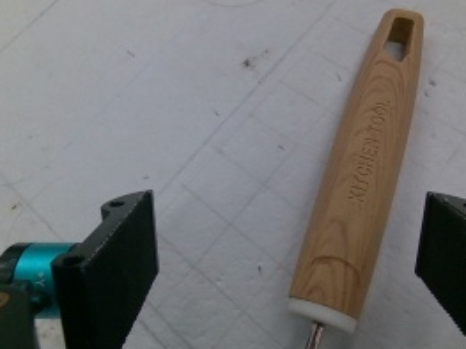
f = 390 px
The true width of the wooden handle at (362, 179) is 2 cm.
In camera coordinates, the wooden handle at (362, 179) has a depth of 12 cm.
